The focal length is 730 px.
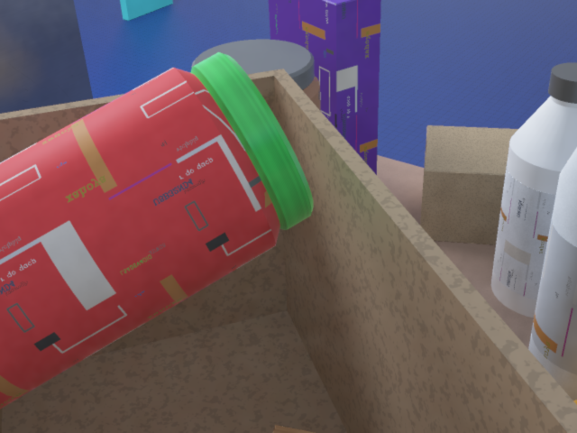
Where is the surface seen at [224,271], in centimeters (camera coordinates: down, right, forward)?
(2.1, -2.4, 27.4)

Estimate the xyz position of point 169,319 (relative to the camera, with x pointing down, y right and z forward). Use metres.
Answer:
(0.066, -0.076, 0.467)

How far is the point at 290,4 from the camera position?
551mm

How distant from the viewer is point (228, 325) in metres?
0.483

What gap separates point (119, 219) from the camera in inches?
9.54

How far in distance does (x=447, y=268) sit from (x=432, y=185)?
29.2cm

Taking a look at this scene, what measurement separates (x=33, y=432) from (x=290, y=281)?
0.572ft

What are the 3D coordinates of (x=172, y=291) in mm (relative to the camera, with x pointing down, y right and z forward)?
(27, -42, 263)

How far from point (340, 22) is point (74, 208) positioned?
319mm

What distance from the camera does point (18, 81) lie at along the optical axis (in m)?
0.826

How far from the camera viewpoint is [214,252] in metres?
0.258

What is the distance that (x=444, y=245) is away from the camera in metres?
0.554

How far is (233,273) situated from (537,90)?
84.13 inches

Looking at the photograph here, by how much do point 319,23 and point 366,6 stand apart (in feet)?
0.116

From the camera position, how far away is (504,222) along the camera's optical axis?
47.1 centimetres

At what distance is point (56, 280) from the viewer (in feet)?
0.789

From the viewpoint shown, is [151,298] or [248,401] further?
[248,401]

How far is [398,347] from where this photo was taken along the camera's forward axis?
0.297m

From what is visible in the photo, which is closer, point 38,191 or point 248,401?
point 38,191

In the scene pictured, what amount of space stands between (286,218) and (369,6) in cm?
29.5
